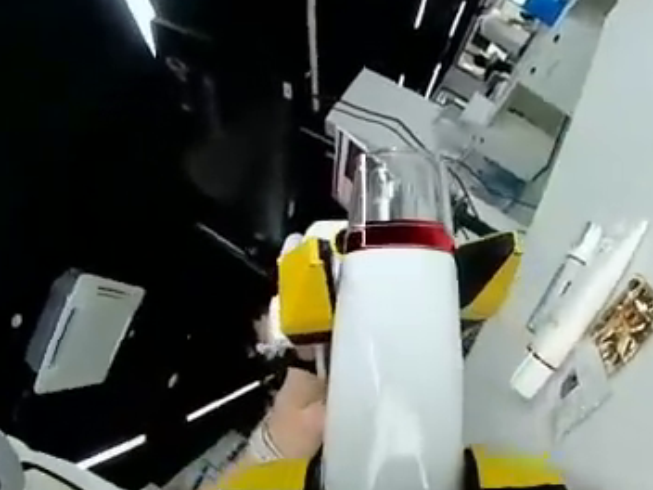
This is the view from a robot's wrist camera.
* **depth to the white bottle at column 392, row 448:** 3 inches
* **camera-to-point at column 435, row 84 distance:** 215 inches
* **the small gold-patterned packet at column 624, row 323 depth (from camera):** 9 inches
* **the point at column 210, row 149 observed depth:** 36 inches
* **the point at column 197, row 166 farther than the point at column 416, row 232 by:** 37 inches
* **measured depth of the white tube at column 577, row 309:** 11 inches
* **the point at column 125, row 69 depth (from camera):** 78 inches
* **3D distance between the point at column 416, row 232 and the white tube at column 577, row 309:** 10 inches
